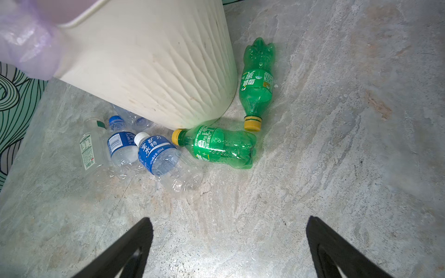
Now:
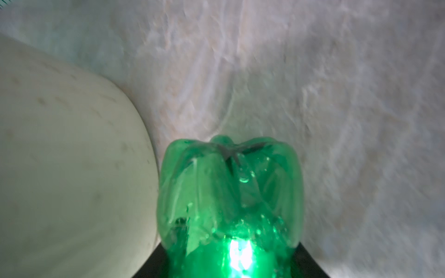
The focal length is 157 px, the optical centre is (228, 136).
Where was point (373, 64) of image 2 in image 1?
[310, 50]
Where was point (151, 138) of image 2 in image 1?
[236, 68]
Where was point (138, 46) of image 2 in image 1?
[235, 40]
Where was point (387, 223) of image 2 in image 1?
[310, 86]
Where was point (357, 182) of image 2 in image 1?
[303, 77]
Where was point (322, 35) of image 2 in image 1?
[298, 42]
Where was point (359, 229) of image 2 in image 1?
[303, 88]
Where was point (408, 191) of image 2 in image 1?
[316, 78]
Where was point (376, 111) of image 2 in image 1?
[309, 60]
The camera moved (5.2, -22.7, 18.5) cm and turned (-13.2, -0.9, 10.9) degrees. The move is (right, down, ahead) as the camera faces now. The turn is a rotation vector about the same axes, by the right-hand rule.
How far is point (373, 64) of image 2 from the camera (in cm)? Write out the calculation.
In image 1: (310, 50)
Lens distortion: small, but non-square pixels can throw off triangulation
Estimated depth ≈ 8.5 cm
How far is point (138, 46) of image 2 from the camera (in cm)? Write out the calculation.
In image 1: (235, 40)
Lens distortion: small, but non-square pixels can throw off triangulation
Estimated depth ≈ 13.7 cm
